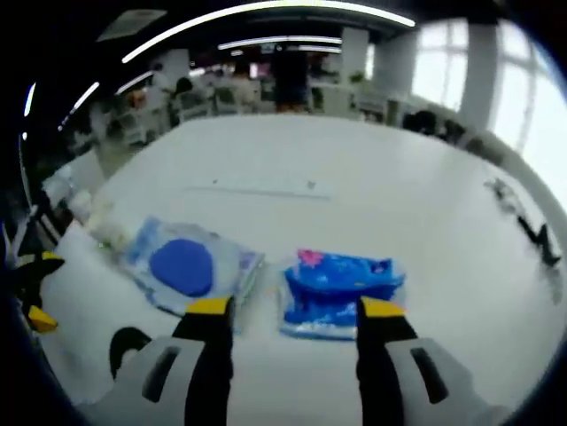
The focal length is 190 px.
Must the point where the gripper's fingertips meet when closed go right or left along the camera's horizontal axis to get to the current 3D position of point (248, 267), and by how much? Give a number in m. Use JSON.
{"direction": "left", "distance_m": 0.059}

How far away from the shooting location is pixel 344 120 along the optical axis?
0.723m

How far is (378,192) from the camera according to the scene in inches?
13.50

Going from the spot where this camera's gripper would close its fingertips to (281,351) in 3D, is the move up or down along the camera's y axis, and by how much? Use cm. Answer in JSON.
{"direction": "down", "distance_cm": 8.0}

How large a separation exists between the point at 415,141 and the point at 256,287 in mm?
787

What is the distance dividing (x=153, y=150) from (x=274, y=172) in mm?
554

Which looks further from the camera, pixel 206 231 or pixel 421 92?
pixel 421 92

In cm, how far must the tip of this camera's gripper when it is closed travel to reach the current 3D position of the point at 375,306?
5.6

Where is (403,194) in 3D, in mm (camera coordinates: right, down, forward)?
(232, -45, 339)

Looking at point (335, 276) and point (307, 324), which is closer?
point (307, 324)

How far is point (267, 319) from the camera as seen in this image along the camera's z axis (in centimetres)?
18.1

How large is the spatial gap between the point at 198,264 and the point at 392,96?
3.233 meters

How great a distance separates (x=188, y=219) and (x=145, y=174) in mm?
309

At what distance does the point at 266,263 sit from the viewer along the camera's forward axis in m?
0.233

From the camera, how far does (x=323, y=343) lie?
160mm

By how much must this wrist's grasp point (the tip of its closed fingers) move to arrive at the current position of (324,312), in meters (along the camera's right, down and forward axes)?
(0.024, 0.045, 0.049)

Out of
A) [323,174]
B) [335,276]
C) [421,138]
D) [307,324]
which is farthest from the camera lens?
[421,138]

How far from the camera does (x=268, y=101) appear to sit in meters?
2.118

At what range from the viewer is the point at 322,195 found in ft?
1.091

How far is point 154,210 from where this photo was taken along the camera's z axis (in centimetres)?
30.5

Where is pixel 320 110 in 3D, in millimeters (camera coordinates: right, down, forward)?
(438, -1594, 2504)

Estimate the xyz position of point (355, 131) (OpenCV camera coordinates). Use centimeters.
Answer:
(23.5, -30.8, 61.1)

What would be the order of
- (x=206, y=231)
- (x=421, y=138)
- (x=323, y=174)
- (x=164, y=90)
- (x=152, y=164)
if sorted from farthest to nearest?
(x=164, y=90) → (x=421, y=138) → (x=152, y=164) → (x=323, y=174) → (x=206, y=231)

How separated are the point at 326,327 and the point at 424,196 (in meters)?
0.348

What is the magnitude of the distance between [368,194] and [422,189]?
160 millimetres

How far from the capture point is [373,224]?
11.07 inches
